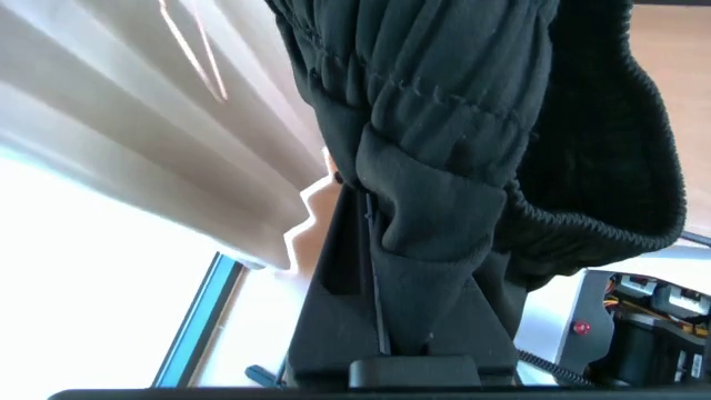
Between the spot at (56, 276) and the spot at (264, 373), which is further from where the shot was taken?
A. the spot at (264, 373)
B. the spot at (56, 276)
A
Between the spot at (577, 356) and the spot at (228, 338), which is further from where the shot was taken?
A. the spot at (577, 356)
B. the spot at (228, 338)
B
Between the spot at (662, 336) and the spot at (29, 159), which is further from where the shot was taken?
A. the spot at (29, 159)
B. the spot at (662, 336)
B
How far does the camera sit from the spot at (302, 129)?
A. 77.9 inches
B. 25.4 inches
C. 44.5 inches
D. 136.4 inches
C
